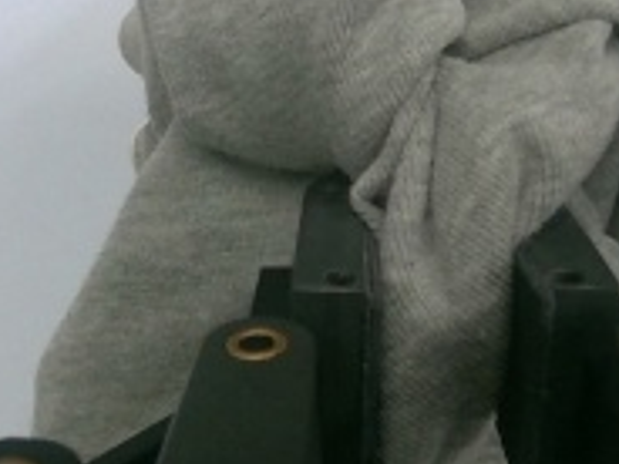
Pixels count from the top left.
Prompt: Point [122, 287] — depth (inches)? Number only.
Response: 4.1

Prompt: Depth of point [597, 45] from the viewer (inches)? Number only.
Response: 3.3

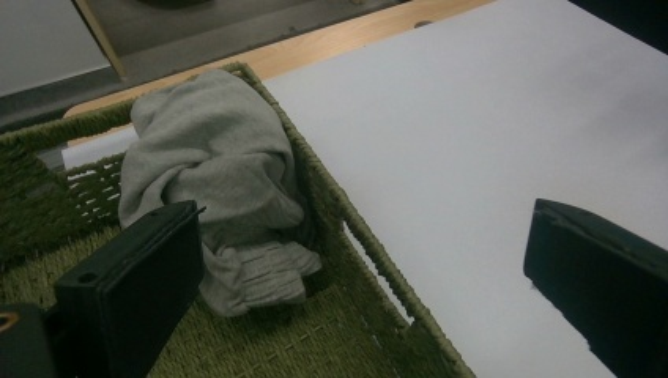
Prompt: Point [506, 115] — depth (inches)? Number only.
Response: 16.9

Prompt: Depth of point [19, 82] from the viewer (inches)? Number only.
Response: 47.7

